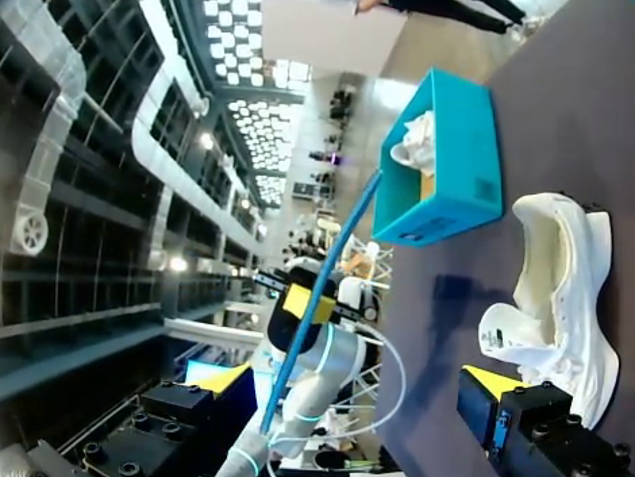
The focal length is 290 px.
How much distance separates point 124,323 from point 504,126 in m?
7.004

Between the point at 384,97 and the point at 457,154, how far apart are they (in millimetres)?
5058

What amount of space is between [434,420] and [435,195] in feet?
1.593

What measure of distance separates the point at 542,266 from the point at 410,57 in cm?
442.8

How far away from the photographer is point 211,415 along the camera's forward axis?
7.5 cm

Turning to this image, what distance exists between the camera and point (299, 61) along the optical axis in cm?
548.1

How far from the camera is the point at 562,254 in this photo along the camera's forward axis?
22.7 centimetres

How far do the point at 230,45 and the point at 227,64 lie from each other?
70.9 cm

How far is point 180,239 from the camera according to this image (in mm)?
7005

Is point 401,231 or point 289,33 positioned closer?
point 401,231

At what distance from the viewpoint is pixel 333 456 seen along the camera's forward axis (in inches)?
112.35

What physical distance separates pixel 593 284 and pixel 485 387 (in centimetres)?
24.7

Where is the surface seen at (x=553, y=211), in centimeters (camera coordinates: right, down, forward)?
(22.9, -3.4, 20.9)

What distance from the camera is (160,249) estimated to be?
6334 millimetres

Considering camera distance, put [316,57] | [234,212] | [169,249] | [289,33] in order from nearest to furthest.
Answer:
[289,33] < [316,57] < [169,249] < [234,212]

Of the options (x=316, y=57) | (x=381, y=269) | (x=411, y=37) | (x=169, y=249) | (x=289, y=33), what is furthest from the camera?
(x=169, y=249)

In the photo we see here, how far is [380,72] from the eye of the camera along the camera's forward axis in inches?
211.50

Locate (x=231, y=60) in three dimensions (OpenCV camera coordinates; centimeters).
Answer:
(-233.1, -456.4, 602.3)

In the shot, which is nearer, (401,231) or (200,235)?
(401,231)

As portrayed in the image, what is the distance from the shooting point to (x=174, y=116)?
569.7 cm

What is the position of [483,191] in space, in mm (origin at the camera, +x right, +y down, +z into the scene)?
(274, -86, 416)

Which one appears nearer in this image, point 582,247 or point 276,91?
point 582,247

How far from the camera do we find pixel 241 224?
844.9 centimetres
